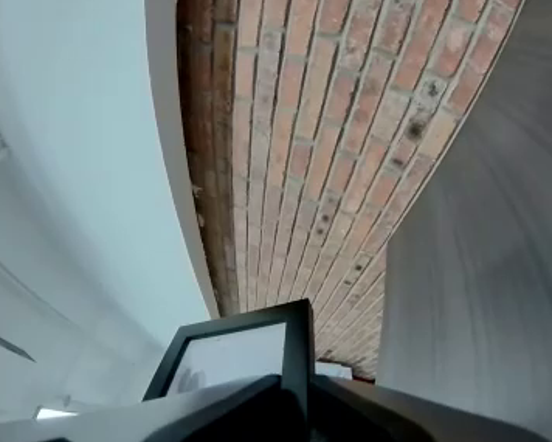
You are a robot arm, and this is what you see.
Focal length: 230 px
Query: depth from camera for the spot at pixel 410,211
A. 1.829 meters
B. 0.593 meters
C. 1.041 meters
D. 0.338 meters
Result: B
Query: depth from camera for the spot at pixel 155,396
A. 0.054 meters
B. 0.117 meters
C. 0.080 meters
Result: B
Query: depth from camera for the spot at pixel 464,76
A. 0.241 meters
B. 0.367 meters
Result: B
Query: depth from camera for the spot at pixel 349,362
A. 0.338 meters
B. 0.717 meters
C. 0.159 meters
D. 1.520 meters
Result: D
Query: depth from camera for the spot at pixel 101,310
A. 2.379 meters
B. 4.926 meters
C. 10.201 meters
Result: A
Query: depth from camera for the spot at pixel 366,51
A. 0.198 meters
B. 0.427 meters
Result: B
